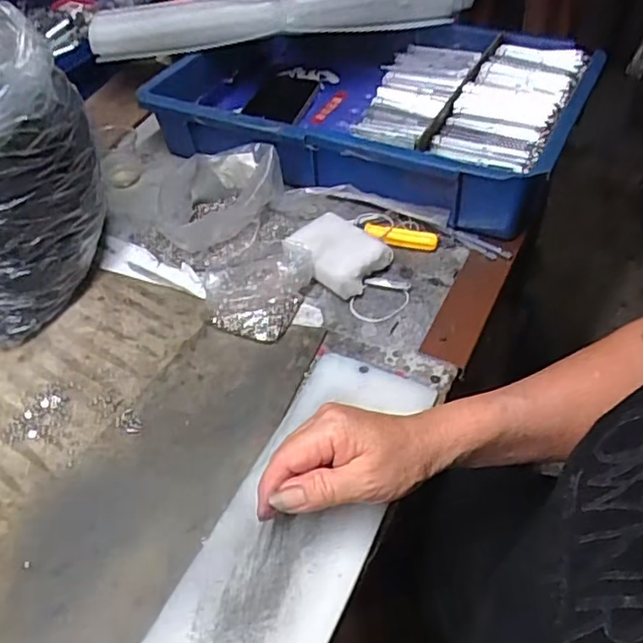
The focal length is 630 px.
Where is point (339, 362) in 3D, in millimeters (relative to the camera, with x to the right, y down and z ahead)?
(14, 32, 484)

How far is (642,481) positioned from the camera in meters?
0.261

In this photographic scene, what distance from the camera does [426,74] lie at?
0.687m

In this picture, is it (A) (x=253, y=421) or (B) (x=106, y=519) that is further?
(A) (x=253, y=421)

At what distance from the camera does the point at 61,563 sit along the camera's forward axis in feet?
1.307

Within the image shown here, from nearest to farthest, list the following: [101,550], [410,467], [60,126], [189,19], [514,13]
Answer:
[410,467], [101,550], [60,126], [189,19], [514,13]

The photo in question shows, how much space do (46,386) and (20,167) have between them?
16.6cm

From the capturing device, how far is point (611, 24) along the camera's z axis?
1495 millimetres

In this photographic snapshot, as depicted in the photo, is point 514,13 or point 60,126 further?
point 514,13

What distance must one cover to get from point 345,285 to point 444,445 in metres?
0.190

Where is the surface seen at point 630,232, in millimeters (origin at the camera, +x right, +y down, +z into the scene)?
(690, -199, 1405)

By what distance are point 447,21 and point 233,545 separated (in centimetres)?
58.1

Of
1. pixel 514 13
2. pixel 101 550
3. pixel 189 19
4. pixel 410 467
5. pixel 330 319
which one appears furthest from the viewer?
pixel 514 13

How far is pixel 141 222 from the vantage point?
61.6 cm

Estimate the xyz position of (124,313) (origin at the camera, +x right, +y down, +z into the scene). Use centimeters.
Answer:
(-17.0, -0.7, 54.4)

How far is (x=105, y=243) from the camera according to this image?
24.06 inches

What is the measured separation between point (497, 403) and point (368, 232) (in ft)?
0.752

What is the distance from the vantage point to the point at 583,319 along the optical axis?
134.4 centimetres

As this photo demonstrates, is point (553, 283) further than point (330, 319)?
Yes

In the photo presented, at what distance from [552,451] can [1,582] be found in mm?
359

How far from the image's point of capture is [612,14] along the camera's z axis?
148.4cm

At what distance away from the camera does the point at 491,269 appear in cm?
54.9

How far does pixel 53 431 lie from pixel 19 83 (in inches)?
9.95
